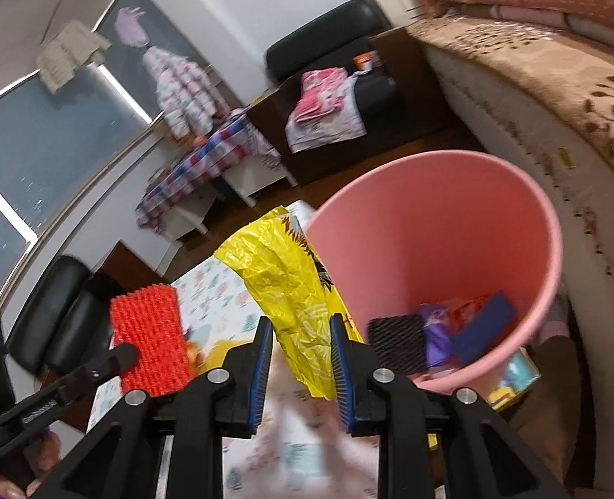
Q1. From this vantage point, how far off is pixel 307,342 (centimeters)? Return JSON.
A1. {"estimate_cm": 11.8}

Q2. Can you tell if pixel 527,273 is closer to the camera than pixel 439,386? Return JSON.
A2. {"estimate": false}

Q3. How far apart, point to point, are pixel 307,342 and pixel 439,386 (centimeters)? Return JSON.
A3. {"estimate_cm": 6.9}

Q4. Tell me how far into the scene pixel 374,267 sits, measured from the camera. Give it in centimeters. Return JSON.
A4. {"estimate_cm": 31.4}

Q5. Which one is more distant from the lens: pixel 500,108 or pixel 301,184? Return JSON.
A5. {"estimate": "pixel 301,184"}

Q6. At what distance from the camera does pixel 498,232 appear (centimeters)? Return JSON.
A6. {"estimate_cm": 22.1}

